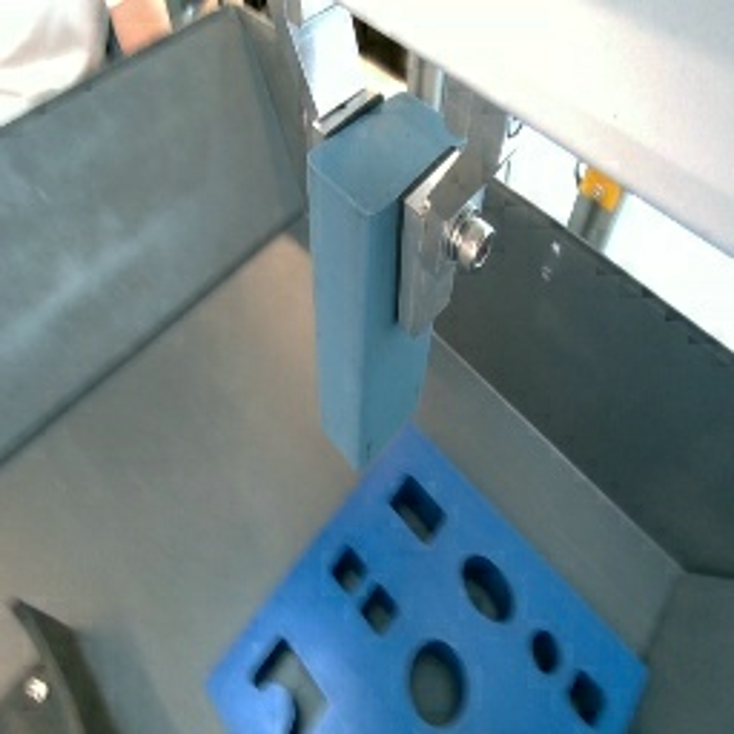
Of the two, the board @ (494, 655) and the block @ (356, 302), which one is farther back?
The board.
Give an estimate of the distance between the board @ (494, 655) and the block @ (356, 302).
~11.0 in.
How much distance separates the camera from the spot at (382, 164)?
~4.7 in.
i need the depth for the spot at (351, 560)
~14.9 in.
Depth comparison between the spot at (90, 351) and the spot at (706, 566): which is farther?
The spot at (90, 351).
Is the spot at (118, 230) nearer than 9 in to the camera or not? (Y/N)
N.
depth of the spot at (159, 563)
~16.0 in.
